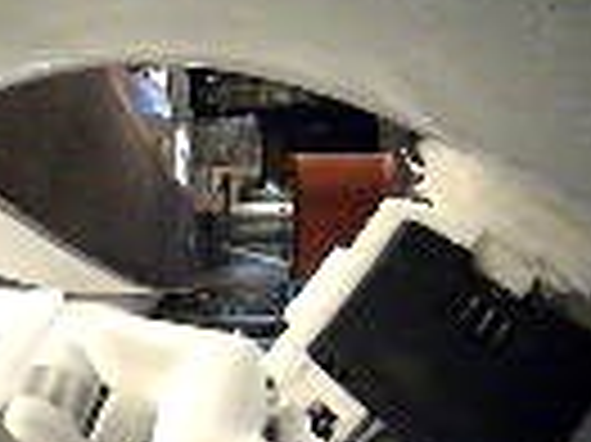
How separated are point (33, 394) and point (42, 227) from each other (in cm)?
196.6

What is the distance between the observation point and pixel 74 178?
208.0 centimetres

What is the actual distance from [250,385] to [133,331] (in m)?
0.122

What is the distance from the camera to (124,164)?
279.6 cm

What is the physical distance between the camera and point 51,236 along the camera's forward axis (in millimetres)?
1813

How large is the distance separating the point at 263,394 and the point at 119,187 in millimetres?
2891

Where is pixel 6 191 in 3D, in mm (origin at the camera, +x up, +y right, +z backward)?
(228, -1516, -1437)

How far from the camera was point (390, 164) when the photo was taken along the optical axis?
281.1 cm

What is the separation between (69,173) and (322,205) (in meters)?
1.865

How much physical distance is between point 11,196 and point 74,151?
27.80 inches

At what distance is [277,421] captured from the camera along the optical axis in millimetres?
277

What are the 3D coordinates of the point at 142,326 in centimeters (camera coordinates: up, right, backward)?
(-9.9, -14.2, -29.1)

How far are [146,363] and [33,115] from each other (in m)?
2.123

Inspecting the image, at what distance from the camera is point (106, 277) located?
2.512m

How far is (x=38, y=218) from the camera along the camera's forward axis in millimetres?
1693

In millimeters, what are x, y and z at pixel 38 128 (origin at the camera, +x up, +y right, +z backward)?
(641, -1499, -1702)

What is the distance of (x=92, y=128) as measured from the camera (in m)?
2.303

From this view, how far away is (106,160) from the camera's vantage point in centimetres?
250.1
